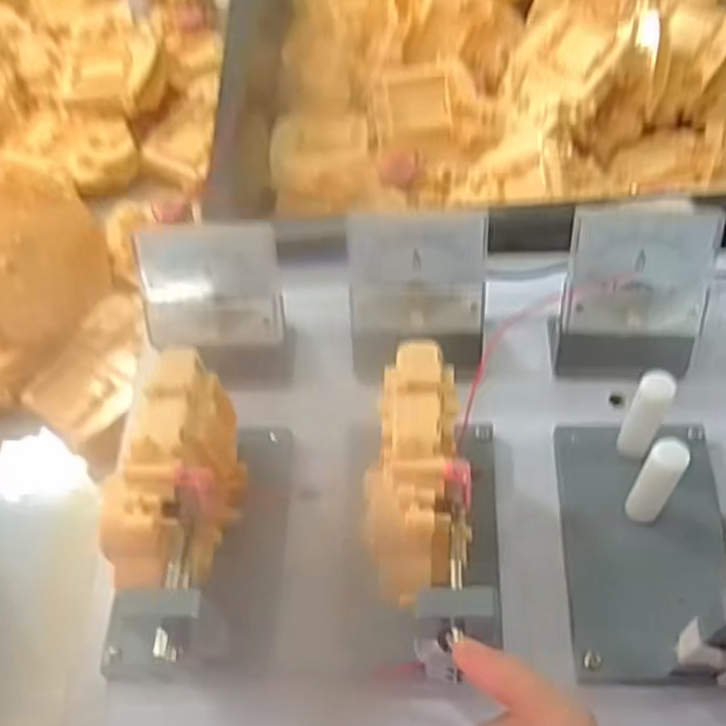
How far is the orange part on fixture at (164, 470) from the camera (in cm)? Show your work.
Opposite edges: (196, 353), (117, 590)
Real size ≈ 10.3 cm
Apparent size = sqrt((196 - 117)^2 + (590 - 353)^2) = 250 px
Focal length ≈ 760 px
Distance from the camera = focal length * real size / apparent size = 760 * 10.3 / 250 = 31.3 cm
